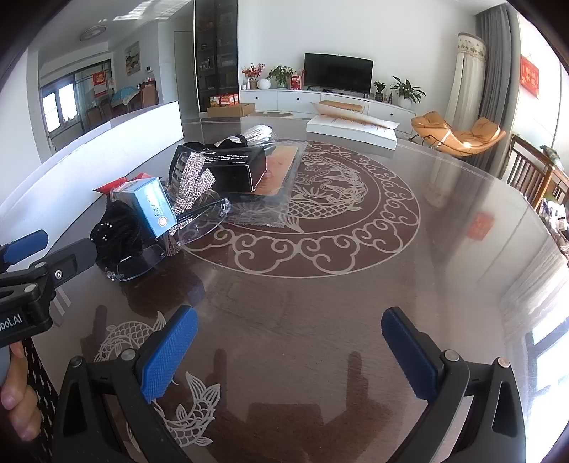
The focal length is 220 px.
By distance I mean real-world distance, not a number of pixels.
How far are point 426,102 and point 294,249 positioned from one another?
3022 millimetres

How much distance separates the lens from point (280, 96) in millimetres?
2494

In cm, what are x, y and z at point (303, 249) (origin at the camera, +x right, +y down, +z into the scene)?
(1.4, 0.4, 19.1)

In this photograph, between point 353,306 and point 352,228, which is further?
point 352,228

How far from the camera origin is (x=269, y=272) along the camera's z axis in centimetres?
17.2

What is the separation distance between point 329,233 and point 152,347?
173mm

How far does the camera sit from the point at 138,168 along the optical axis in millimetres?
337

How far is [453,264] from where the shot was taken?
177 mm

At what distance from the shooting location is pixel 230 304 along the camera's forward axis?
150mm

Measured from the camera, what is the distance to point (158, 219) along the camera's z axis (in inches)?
5.47

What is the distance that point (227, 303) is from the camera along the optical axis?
0.150 m

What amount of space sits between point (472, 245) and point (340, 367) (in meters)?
0.223

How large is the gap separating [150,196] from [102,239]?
0.169 feet

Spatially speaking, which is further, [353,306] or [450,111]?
[450,111]

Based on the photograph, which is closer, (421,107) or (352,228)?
(352,228)

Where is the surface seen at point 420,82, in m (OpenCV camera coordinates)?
(1.640, -2.003, 1.775)

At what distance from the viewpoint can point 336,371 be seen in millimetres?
117

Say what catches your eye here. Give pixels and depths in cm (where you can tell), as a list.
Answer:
- clear plastic bag (280,171)
- glass-topped table (320,291)
- blue box (153,206): 13.4 cm
- white box (351,131): 41.6 cm
